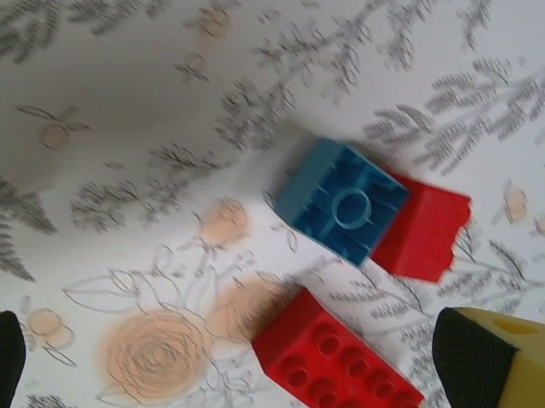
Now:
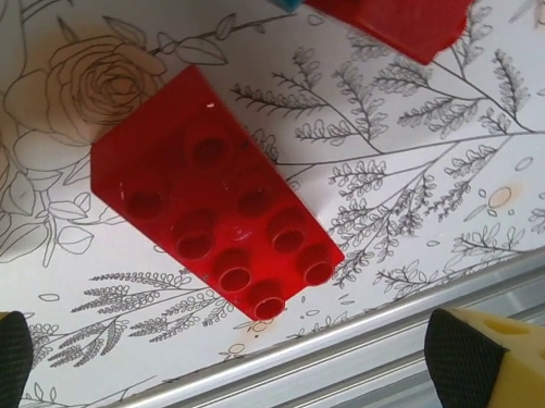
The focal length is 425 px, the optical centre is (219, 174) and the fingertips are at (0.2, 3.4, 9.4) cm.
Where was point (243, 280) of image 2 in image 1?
out of view
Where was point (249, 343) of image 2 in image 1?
out of view
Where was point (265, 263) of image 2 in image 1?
out of view
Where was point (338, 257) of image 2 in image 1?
[420, 397]
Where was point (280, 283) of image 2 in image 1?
out of view
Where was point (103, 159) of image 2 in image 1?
[264, 352]
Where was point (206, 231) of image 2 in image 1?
[332, 390]
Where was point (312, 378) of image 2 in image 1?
out of view
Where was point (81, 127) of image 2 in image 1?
[245, 332]
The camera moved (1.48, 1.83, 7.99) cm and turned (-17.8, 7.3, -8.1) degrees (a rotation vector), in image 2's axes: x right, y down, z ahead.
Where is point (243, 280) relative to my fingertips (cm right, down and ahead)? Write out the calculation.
Same point in image 1: out of view, so can't triangulate
Estimated depth ~ 10.4 cm
Right of the camera = (x - centre x) * depth / focal length = (243 - 219) * 10.4 / 425 = 0.6 cm
Down from the camera = (y - centre y) * depth / focal length = (280 - 174) * 10.4 / 425 = 2.6 cm
Offset = (right, down, depth) - fingertips = (0.6, 2.6, 10.4) - (0.2, 3.4, 9.4) = (0.4, -0.8, 1.0) cm
Would the fingertips close on that exact spot? maybe
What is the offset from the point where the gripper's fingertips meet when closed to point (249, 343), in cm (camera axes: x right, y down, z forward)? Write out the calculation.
Same point in image 1: out of view, so can't triangulate
Estimated depth ~ 15.6 cm
Right of the camera = (x - centre x) * depth / focal length = (249 - 219) * 15.6 / 425 = 1.1 cm
Down from the camera = (y - centre y) * depth / focal length = (343 - 174) * 15.6 / 425 = 6.2 cm
Offset = (right, down, depth) - fingertips = (1.1, 6.2, 15.6) - (0.2, 3.4, 9.4) = (0.9, 2.8, 6.2) cm
Would the fingertips close on that exact spot? no
